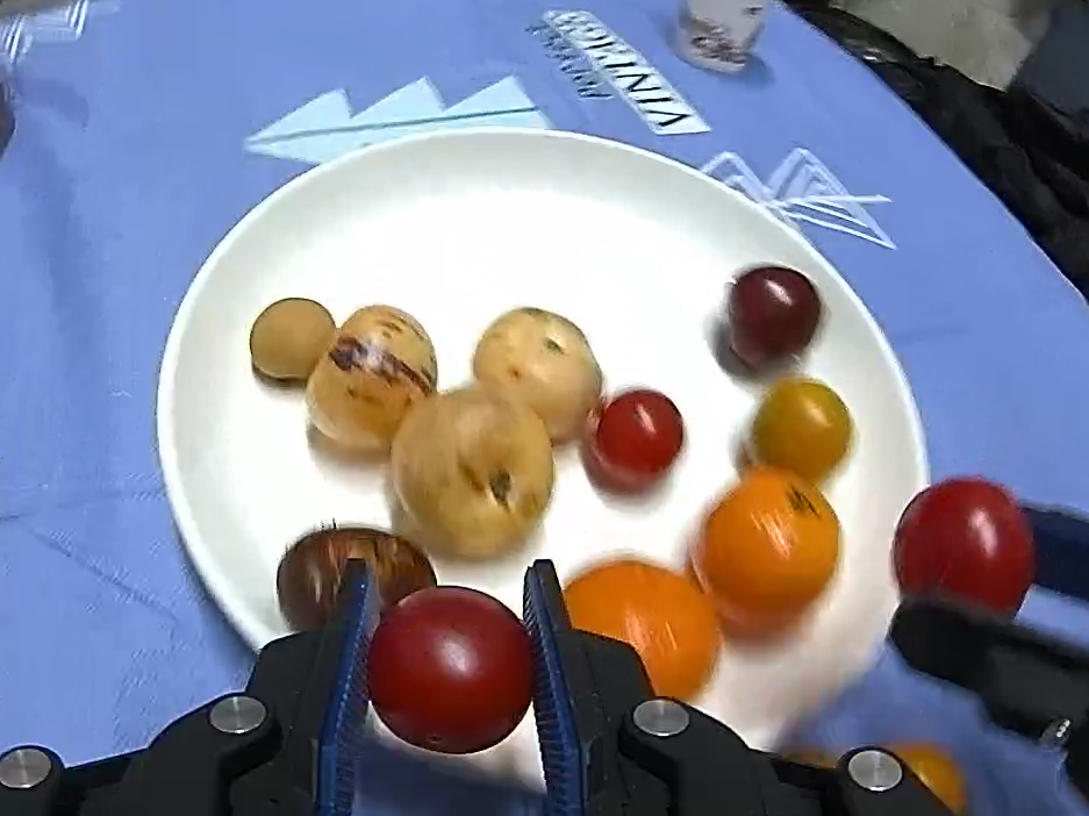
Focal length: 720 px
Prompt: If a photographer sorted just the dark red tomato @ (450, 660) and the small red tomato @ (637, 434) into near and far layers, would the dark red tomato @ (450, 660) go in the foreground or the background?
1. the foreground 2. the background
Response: 1. the foreground

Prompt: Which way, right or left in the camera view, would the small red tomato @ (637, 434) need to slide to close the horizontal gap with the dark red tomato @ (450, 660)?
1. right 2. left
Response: 2. left

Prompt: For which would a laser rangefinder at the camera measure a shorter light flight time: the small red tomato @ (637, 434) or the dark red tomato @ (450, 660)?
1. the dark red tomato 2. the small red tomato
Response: 1. the dark red tomato

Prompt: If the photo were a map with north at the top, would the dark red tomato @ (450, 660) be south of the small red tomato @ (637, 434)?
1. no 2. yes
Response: 2. yes

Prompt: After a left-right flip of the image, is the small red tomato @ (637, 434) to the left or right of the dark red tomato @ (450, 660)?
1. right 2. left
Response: 2. left

